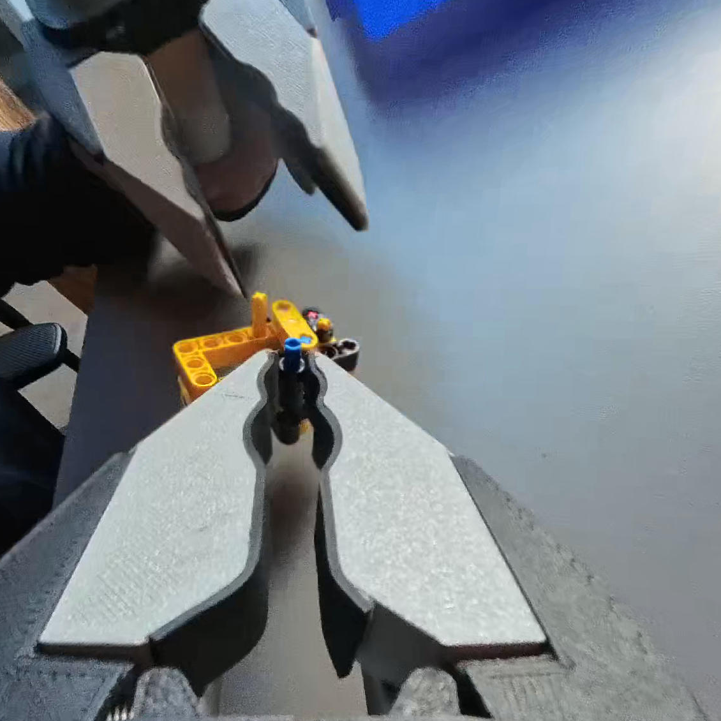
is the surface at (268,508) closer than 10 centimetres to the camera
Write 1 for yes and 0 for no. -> 0
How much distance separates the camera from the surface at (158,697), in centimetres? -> approx. 5.2 centimetres
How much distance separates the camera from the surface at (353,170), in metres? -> approx. 0.165 metres
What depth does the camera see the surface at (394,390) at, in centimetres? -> approx. 20.0 centimetres
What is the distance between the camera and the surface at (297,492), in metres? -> approx. 0.187 metres
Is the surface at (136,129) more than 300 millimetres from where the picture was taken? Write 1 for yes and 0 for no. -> 0
